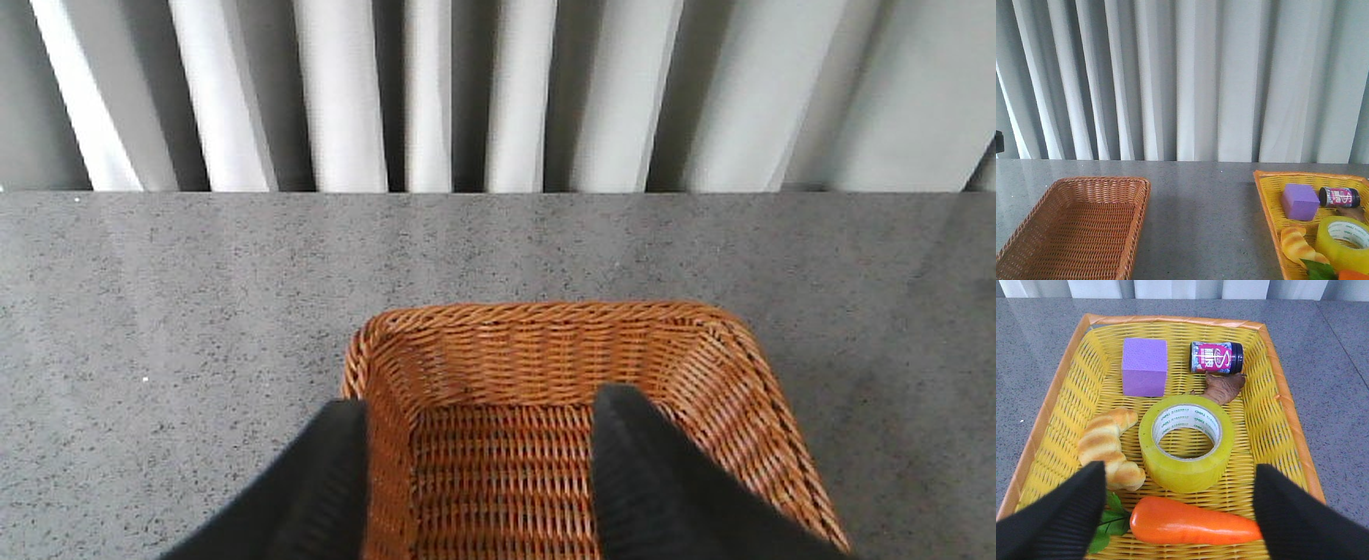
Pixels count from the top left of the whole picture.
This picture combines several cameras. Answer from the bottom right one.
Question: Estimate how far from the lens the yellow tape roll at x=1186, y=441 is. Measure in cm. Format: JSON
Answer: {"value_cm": 38.6}

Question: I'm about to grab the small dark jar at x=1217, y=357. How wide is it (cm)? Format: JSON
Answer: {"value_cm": 4.5}

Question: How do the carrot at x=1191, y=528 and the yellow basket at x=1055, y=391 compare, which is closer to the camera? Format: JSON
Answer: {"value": "carrot"}

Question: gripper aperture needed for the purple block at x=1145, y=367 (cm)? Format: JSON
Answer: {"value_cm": 6.0}

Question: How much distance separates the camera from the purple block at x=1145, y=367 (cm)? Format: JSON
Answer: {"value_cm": 38.1}

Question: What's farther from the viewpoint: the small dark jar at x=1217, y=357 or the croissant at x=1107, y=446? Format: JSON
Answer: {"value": "small dark jar"}

